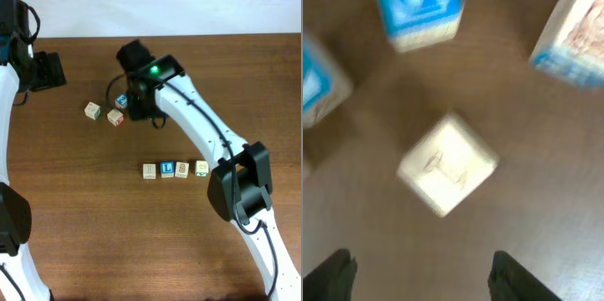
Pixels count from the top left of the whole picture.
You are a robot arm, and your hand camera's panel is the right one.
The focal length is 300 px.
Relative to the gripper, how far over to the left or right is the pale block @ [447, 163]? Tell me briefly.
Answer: About 0.011 m right, I think.
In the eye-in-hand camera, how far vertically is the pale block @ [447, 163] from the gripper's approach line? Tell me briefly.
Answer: Around 0.014 m up, I think.
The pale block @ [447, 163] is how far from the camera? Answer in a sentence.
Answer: It's 0.128 m away.
